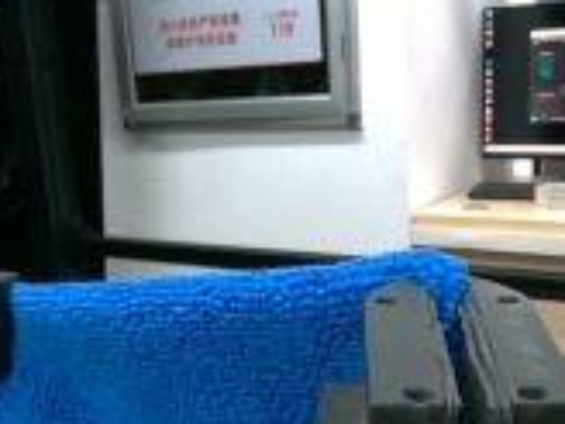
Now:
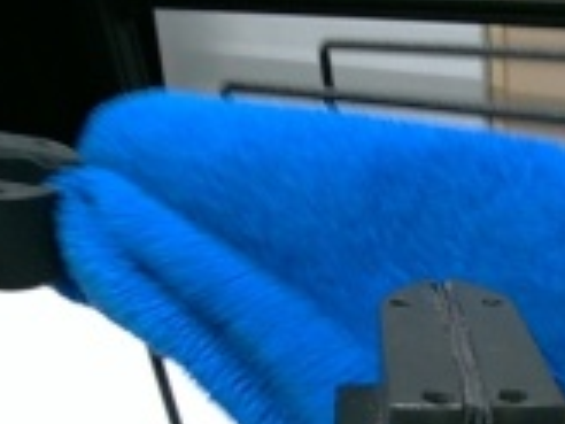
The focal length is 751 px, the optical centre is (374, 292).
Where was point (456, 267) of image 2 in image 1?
out of view
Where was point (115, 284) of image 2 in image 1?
moved
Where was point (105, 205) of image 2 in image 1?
moved
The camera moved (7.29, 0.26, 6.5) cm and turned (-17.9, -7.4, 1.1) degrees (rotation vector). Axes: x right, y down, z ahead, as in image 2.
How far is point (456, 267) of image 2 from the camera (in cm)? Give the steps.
Same point in image 1: out of view, so can't triangulate
Estimated depth ≈ 14.7 cm
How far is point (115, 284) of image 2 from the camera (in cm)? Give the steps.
Same point in image 1: it moved, so can't triangulate
Estimated depth ≈ 16.2 cm
